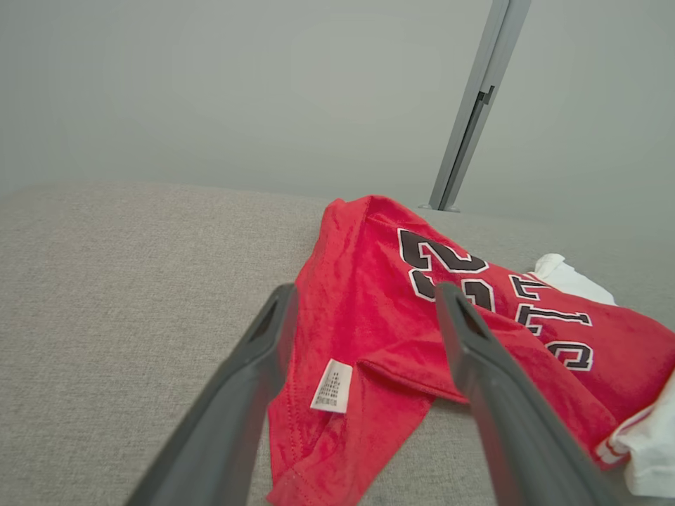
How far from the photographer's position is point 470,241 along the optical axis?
1.319 ft

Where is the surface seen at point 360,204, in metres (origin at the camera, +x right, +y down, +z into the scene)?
(0.022, -0.044, 0.323)

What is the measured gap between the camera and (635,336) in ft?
0.78

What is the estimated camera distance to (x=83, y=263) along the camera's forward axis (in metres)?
0.30

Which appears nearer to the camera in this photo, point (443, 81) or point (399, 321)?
point (399, 321)

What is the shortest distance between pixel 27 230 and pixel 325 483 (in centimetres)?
35.1

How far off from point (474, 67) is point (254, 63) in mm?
391

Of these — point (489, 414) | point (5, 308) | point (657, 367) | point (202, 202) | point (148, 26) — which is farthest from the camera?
point (148, 26)

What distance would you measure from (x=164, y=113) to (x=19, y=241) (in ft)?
1.28

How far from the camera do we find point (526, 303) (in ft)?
0.85

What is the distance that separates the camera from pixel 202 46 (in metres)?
0.57

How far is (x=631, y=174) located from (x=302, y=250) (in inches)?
33.17

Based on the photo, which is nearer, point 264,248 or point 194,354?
point 194,354

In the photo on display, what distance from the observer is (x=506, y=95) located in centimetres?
64.1

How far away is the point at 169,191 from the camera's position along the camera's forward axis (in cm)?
43.6

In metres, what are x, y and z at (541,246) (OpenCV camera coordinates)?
(0.258, -0.008, 0.417)

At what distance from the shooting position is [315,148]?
26.93 inches

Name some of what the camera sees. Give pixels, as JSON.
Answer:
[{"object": "garment", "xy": [488, 317]}]
